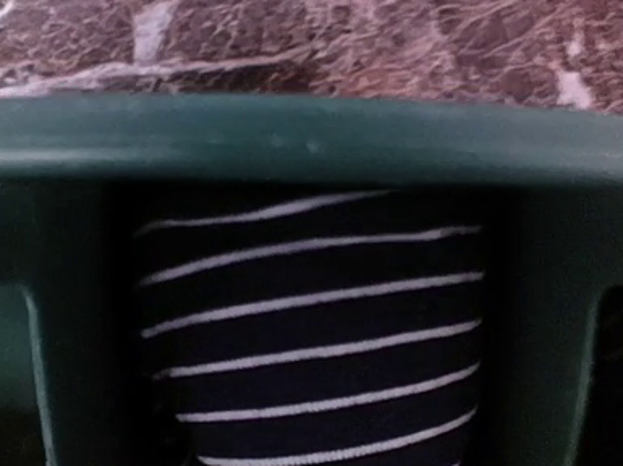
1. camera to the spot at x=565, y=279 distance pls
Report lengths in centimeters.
5.9cm
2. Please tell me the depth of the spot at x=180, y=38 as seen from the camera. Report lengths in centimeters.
11.3cm
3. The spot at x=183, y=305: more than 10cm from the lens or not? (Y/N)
N
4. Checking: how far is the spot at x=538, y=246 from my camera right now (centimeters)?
6.4cm
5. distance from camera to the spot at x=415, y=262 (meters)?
0.067m
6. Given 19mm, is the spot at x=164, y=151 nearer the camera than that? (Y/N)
N
